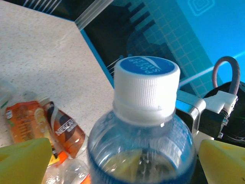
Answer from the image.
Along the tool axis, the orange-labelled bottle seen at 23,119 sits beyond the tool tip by 13.7 cm.
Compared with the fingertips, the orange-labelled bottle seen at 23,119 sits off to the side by 17.8 cm to the left.
